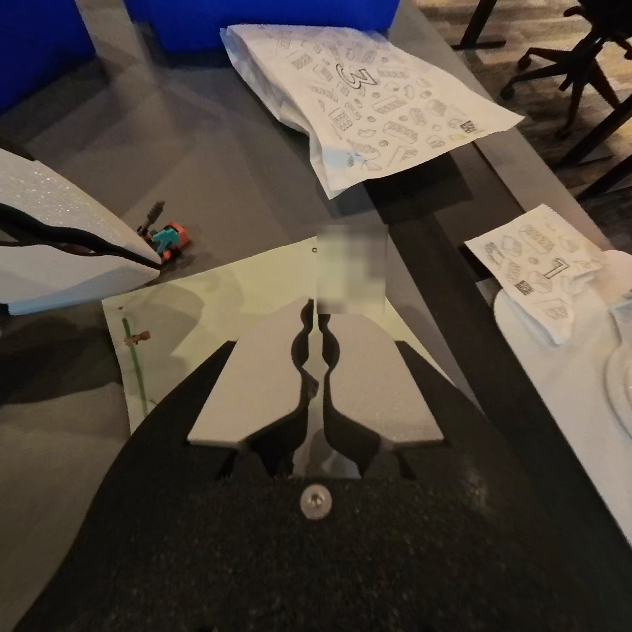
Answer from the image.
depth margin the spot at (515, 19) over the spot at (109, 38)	161.1 cm.
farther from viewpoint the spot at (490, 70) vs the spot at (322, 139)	The spot at (490, 70).
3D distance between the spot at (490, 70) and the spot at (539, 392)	230.2 cm.
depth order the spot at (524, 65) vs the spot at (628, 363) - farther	The spot at (524, 65).
